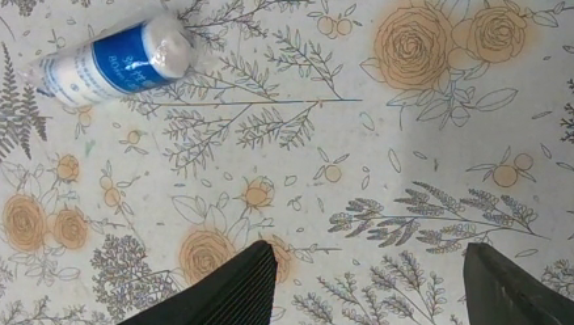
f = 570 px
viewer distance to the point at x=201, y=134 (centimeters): 33.8
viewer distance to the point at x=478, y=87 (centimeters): 26.2
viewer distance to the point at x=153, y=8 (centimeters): 34.6
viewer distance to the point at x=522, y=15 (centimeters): 25.1
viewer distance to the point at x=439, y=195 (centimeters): 27.5
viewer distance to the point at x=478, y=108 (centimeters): 26.3
